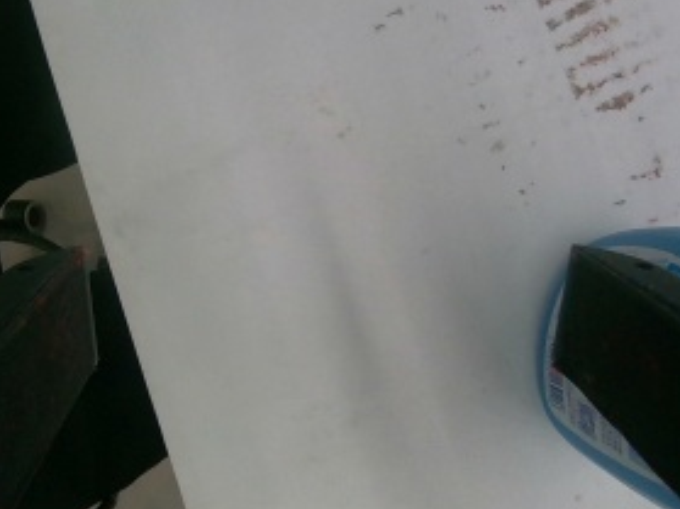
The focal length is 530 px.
Q: Distance, pixel [639, 334] to pixel [242, 500]?
A. 0.347 meters
B. 0.210 meters
A: B.
Q: Find the distance between pixel [415, 74] and pixel [603, 473].
A. 0.134 meters
B. 0.191 meters
C. 0.272 meters
A: B.
Q: Camera distance of pixel [242, 500]?
A. 0.437 meters
B. 1.390 meters
C. 0.245 meters
D. 0.779 meters
A: C.
Q: depth of pixel [347, 74]
A. 0.063 meters
B. 0.099 meters
C. 0.246 meters
D. 0.156 meters
A: C.
